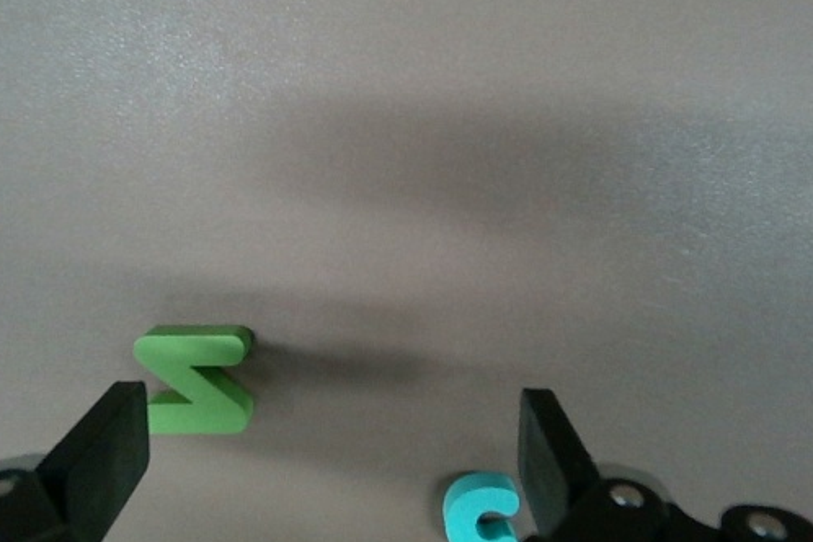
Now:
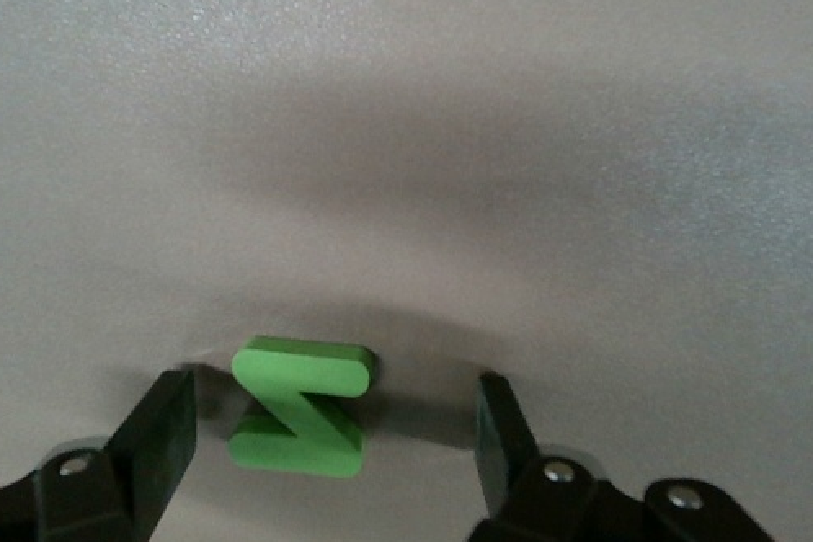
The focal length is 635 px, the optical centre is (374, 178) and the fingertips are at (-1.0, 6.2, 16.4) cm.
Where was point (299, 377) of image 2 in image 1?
[189, 354]
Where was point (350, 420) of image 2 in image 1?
[236, 385]
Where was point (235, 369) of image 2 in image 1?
[136, 352]
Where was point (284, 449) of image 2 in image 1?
[183, 415]
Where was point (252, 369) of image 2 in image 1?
[149, 351]
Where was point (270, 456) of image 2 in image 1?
[173, 422]
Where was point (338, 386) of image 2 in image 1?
[220, 358]
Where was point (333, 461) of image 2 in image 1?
[225, 421]
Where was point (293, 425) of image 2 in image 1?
[188, 394]
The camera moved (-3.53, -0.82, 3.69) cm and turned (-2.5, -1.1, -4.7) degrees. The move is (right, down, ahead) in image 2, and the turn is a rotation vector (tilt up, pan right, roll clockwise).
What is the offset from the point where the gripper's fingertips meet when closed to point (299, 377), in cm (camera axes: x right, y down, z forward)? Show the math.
In image 1: (189, 354)
Lens distortion: small
With the camera's turn undone = (189, 354) rotated by (2.5, 1.1, 4.7) degrees = (192, 309)
Parallax in x = 192 - 299 = -107 px
Pixels from centre = 192 - 374 = -182 px
Depth = (focal length * move right - pixels from centre * move ahead) / parallax = (635 * (-3.53) - (-182) * 3.69) / (-107) = (-2241.55 - (-671.58)) / (-107) = -1569.97 / (-107) = 14.7 cm
Right of the camera = (x - centre x) * depth / focal length = (299 - 374) * 14.7 / 635 = -1.7 cm
Down from the camera = (y - centre y) * depth / focal length = (377 - 178) * 14.7 / 635 = 4.6 cm
From the fingertips = (right, down, depth) - fingertips = (-1.7, 4.6, 14.7) - (-1.0, 6.2, 16.4) = (-0.7, -1.6, -1.7) cm
Between the fingers? maybe
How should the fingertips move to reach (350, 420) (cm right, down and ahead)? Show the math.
In image 1: (236, 385)
Lens distortion: small
With the camera's turn undone = (236, 385) rotated by (2.5, 1.1, 4.7) degrees = (235, 343)
Parallax in x = 235 - 350 = -115 px
Pixels from centre = 235 - 374 = -139 px
Depth = (focal length * move right - pixels from centre * move ahead) / parallax = (635 * (-3.53) - (-139) * 3.69) / (-115) = (-2241.55 - (-512.91)) / (-115) = -1728.64 / (-115) = 15.0 cm
Right of the camera = (x - centre x) * depth / focal length = (350 - 374) * 15.0 / 635 = -0.6 cm
Down from the camera = (y - centre y) * depth / focal length = (420 - 178) * 15.0 / 635 = 5.7 cm
From the fingertips = (right, down, depth) - fingertips = (-0.6, 5.7, 15.0) - (-1.0, 6.2, 16.4) = (0.4, -0.5, -1.4) cm
Between the fingers? yes
